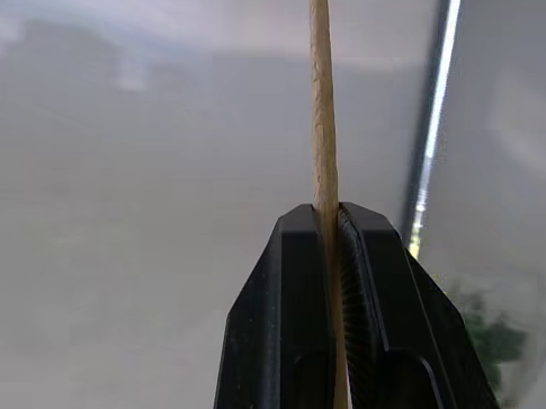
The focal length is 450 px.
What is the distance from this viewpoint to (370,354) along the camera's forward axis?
0.065 m

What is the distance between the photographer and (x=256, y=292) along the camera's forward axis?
6.9 centimetres

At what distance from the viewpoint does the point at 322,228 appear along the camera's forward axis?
9.2 cm

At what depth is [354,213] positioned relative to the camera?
8.7cm

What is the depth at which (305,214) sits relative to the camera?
0.087 m

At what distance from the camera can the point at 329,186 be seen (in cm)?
9.5

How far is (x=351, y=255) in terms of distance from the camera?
0.259 feet

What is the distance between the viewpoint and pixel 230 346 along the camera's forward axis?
0.064 m

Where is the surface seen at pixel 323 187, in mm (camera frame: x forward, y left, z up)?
(95, -11, 4)

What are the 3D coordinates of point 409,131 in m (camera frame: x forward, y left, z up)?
(0.758, -0.234, 0.126)

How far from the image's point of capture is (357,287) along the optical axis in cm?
7.3
